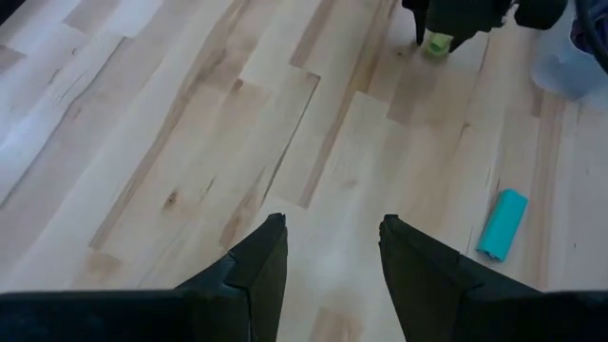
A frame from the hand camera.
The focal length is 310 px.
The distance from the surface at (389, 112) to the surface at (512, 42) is twenty-two centimetres.
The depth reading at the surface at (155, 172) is thirty-one centimetres.
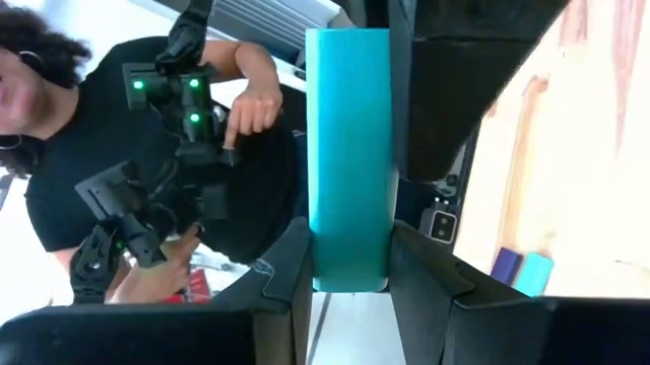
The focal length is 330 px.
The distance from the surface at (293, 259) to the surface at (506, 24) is six centimetres.
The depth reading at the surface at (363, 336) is one hundred eighty-six centimetres.
